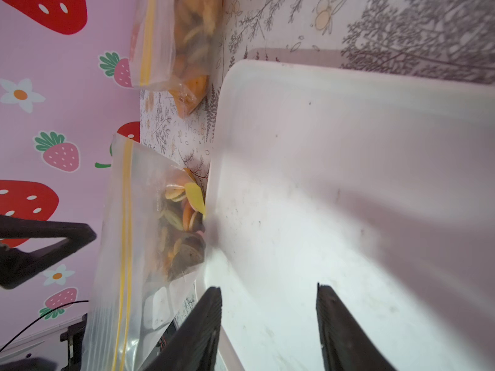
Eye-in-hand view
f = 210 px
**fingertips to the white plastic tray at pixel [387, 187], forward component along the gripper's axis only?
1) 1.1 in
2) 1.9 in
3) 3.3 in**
1)

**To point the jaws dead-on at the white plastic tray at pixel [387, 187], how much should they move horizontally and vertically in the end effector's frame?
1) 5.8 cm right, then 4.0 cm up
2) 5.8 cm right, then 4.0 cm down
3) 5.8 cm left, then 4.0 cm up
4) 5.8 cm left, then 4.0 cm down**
1)

